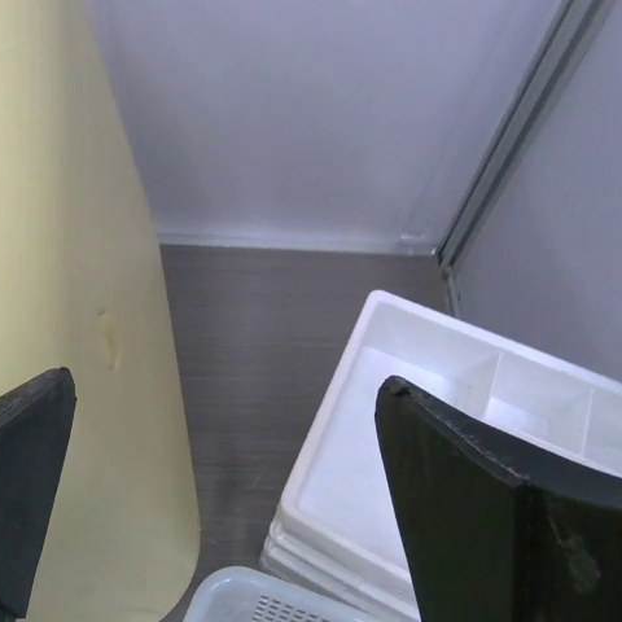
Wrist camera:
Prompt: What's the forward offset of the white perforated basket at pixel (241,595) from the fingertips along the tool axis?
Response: It's 4.0 centimetres.

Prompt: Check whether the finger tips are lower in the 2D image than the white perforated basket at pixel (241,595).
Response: No.

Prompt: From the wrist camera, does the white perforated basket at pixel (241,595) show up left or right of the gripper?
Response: Going by the photo, right.

